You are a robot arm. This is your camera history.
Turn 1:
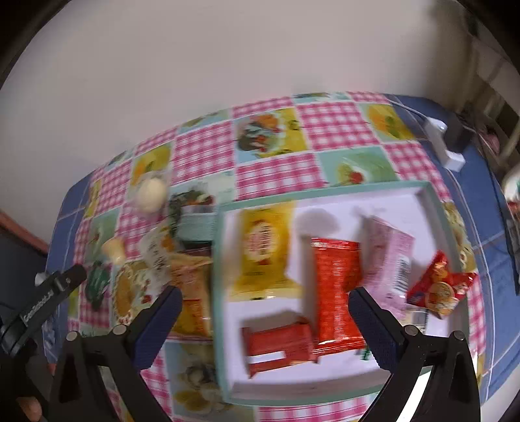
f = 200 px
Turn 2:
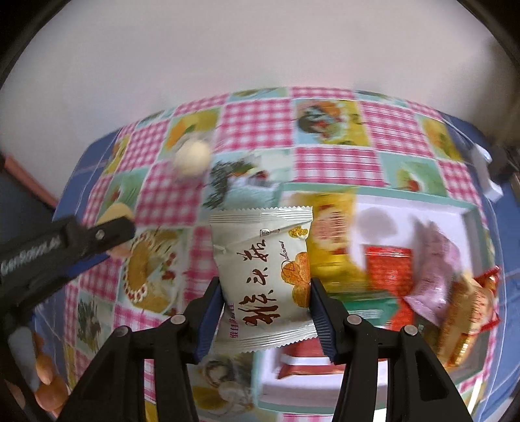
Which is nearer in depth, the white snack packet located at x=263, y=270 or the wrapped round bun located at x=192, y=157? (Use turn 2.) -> white snack packet
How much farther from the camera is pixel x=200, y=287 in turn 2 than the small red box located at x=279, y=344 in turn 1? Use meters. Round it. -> 0.04
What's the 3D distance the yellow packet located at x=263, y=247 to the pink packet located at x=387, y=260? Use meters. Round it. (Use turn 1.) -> 0.12
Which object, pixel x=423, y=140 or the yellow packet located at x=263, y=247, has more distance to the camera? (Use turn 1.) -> pixel x=423, y=140
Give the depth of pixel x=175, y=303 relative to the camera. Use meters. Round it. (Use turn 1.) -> 0.09
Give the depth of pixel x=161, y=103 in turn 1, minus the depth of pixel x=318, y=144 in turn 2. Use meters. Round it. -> 0.06
